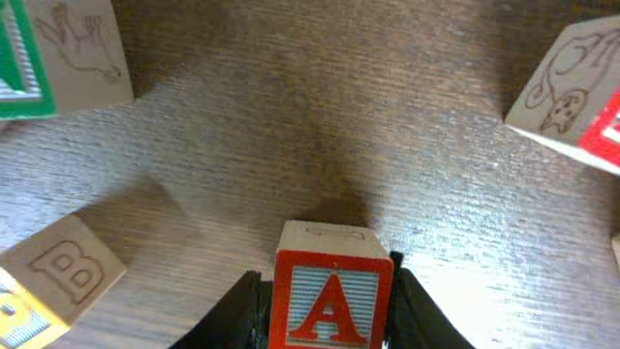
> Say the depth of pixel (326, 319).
0.082 m
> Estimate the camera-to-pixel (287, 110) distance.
0.099 m
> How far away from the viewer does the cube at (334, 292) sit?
0.081 m
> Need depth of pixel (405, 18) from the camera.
0.088 m
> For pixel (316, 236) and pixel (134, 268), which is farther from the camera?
pixel (134, 268)
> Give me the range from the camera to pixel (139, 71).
0.098 m
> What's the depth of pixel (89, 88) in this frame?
0.082 m
